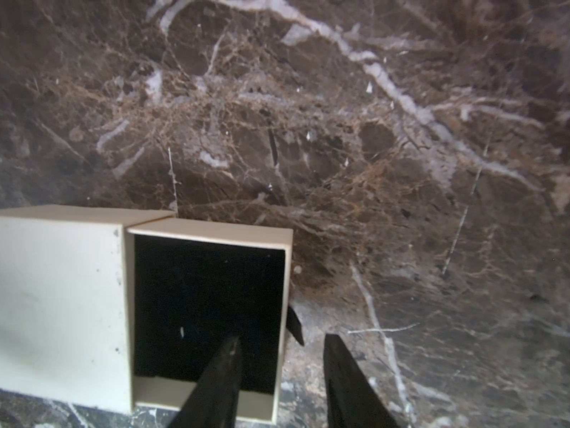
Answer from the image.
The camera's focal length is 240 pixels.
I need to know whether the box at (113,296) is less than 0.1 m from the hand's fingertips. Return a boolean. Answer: true
